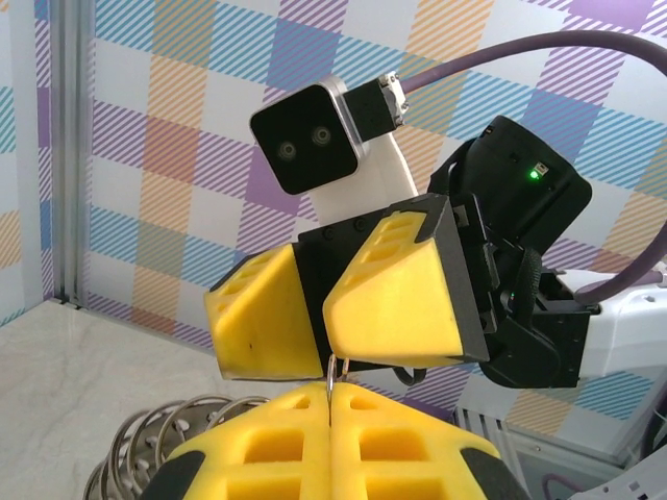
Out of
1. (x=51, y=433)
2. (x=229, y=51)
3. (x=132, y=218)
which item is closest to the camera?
(x=51, y=433)

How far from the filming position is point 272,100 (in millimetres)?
589

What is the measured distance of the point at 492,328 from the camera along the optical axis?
171 millimetres

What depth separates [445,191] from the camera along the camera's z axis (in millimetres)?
241

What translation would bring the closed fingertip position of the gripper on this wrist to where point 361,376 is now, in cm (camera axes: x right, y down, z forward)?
(5.9, 18.7, 63.4)

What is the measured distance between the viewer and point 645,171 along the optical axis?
54.1 centimetres

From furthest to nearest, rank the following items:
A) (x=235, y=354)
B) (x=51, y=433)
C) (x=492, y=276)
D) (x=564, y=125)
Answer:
(x=564, y=125)
(x=51, y=433)
(x=492, y=276)
(x=235, y=354)

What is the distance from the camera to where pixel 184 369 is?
63.2cm

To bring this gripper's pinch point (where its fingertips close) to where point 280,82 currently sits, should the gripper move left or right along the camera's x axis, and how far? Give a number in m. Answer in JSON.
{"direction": "left", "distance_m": 0.067}

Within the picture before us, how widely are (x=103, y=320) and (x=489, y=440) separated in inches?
26.24

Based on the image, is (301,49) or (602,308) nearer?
(602,308)

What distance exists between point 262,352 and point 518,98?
1.764 ft

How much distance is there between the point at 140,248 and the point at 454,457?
742 mm

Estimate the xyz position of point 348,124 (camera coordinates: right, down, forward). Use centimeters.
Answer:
(0.9, -5.4, 17.3)

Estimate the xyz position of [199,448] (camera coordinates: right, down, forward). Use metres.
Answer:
(-0.020, 0.031, 0.064)

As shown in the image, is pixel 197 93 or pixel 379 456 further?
pixel 197 93

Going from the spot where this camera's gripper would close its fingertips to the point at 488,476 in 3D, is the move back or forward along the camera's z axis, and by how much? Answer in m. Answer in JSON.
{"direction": "back", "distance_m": 0.036}

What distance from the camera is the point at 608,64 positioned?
50.5 cm

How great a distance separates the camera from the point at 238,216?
66.2cm

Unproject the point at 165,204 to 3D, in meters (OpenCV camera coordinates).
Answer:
(-0.269, -0.077, 0.677)

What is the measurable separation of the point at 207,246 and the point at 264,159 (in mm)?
181

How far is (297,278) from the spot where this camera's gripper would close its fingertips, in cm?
8.4

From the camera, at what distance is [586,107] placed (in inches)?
20.71

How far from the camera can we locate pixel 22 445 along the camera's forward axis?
461mm

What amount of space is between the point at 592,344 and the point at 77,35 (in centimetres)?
72.2

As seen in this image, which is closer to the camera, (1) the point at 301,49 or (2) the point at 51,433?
(2) the point at 51,433

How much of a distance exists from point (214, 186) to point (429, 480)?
2.098 feet
